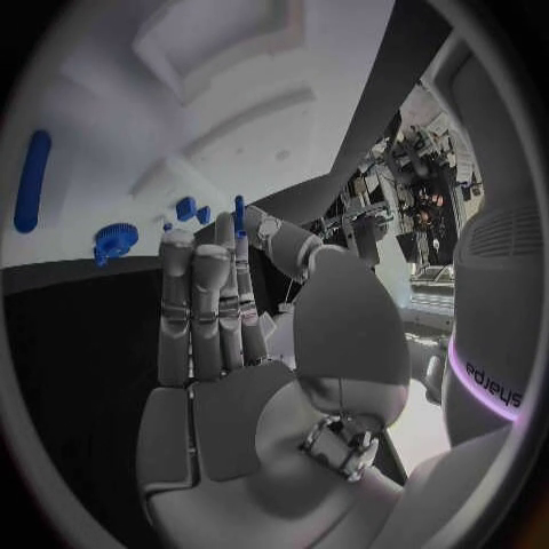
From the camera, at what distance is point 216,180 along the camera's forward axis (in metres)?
0.15

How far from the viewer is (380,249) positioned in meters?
2.58

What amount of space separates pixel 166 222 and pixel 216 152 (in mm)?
134

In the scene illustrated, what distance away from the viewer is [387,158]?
1.51m

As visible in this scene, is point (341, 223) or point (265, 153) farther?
point (341, 223)

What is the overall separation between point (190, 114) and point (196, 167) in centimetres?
5.0

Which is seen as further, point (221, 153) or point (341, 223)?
point (341, 223)

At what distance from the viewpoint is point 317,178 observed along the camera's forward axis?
251 mm

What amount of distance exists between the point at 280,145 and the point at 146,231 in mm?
210

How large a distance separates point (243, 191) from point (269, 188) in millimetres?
45

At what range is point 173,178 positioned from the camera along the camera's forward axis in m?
0.12

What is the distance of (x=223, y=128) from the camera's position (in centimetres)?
9.5

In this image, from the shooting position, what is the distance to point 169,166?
0.11m

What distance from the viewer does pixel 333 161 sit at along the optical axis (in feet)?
0.66

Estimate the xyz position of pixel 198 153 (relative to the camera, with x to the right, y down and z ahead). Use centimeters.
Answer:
(-6.1, -8.1, 10.7)

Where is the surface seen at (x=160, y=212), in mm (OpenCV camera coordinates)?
(-140, -63, 162)

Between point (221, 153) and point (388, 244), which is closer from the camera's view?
point (221, 153)

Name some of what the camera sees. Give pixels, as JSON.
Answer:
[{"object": "thin blue pin", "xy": [238, 214]}]
